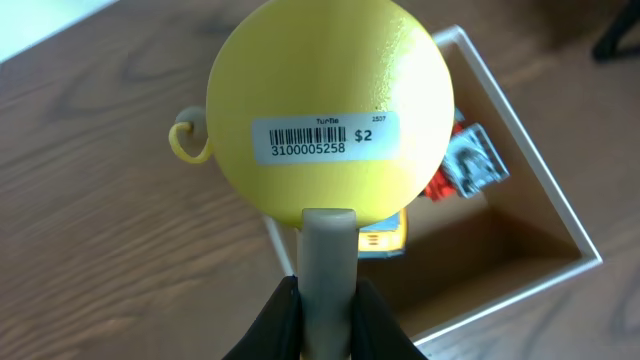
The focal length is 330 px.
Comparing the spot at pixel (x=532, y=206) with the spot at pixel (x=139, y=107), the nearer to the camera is the spot at pixel (x=532, y=206).
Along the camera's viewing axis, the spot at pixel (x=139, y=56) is 37.3cm out.
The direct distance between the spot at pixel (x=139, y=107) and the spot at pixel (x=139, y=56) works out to 6.4cm.
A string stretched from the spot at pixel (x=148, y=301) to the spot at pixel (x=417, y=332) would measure 25.4cm.
